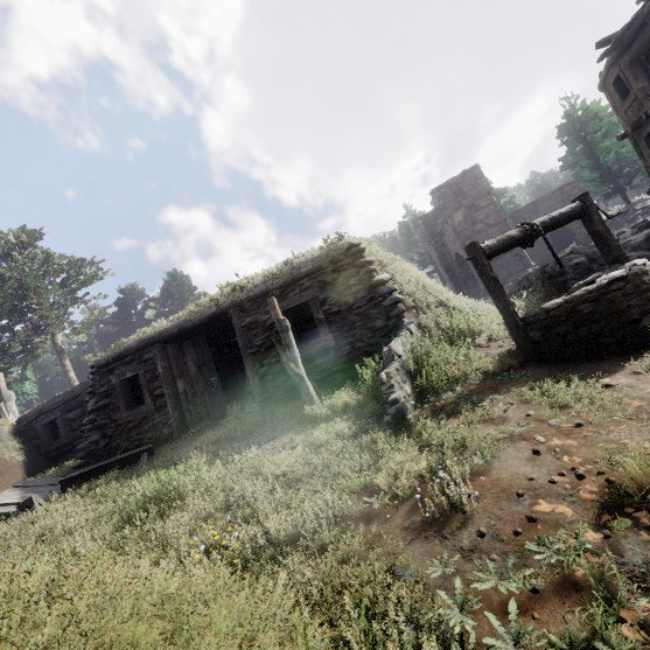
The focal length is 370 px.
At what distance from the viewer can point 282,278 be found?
28.3 feet

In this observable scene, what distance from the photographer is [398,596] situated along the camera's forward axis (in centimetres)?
234

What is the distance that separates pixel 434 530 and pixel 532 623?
947mm

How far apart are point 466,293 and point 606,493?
90.1 feet

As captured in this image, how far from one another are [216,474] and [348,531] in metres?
3.01

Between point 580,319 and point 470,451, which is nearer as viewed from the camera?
point 470,451

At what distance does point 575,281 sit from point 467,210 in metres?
14.8

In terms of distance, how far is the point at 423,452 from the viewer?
3895mm

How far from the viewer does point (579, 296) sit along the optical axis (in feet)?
14.9

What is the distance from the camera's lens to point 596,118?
29.3 meters

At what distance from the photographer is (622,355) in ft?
14.2

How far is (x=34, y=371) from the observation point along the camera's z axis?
4095cm

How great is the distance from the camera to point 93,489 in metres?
7.43

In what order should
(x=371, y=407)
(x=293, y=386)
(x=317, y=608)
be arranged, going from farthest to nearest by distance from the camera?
1. (x=293, y=386)
2. (x=371, y=407)
3. (x=317, y=608)

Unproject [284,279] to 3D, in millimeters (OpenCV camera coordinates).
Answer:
(-922, -1059, 8599)

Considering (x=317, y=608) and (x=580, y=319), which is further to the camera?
(x=580, y=319)

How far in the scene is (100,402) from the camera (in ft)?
35.1

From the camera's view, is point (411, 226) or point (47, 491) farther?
point (411, 226)

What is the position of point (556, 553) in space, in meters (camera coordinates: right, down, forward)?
(1.34, 1.32, 2.16)

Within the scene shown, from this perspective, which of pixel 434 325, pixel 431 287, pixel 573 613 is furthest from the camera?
pixel 431 287

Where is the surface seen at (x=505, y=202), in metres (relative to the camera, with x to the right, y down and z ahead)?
(18.11, -12.26, 36.33)

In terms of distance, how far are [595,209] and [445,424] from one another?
13.9ft

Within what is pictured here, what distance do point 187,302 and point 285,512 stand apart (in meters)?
47.8
